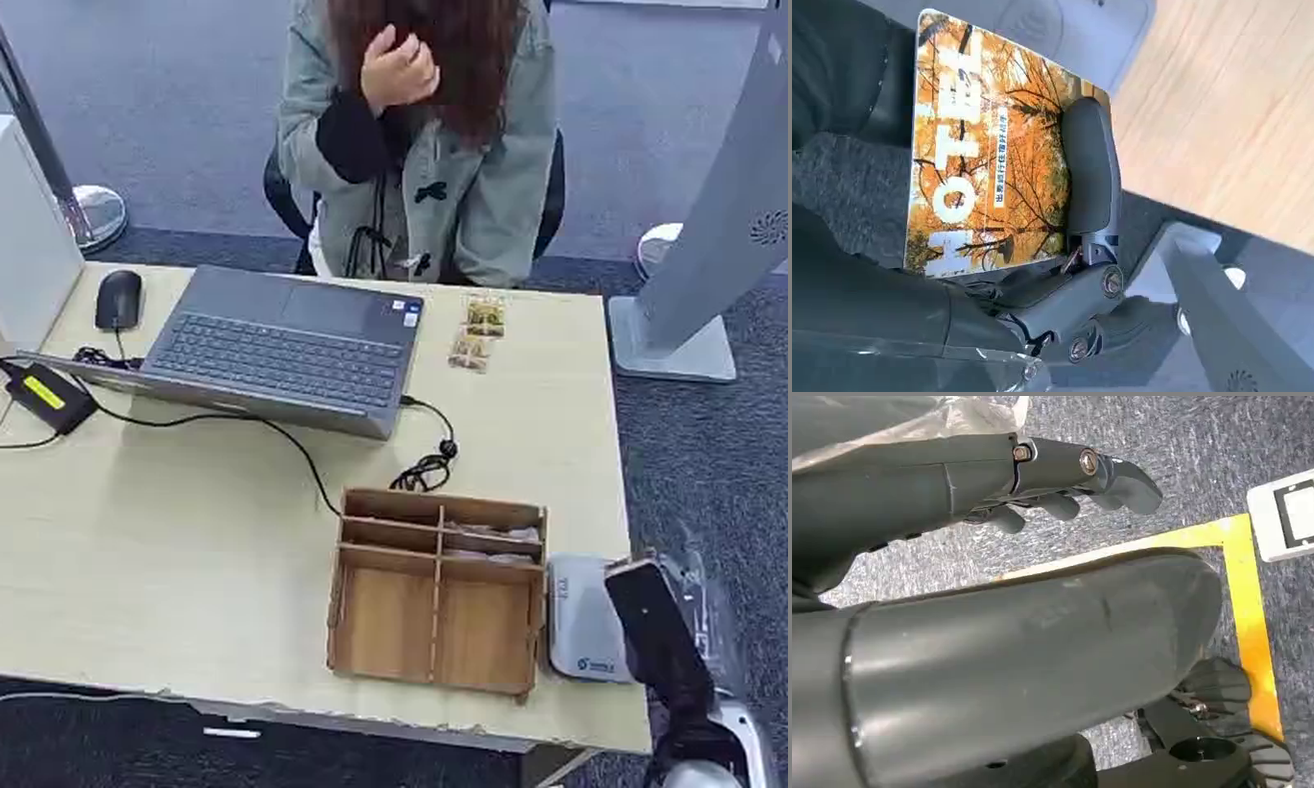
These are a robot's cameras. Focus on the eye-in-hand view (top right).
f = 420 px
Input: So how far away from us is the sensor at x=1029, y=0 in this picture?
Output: 16.8 cm.
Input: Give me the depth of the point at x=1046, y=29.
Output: 17.5 cm.
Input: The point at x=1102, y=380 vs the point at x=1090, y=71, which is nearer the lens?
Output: The point at x=1090, y=71.
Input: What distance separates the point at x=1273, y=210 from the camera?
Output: 33.8 cm.
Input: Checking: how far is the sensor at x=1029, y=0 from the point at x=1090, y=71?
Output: 4.1 cm.
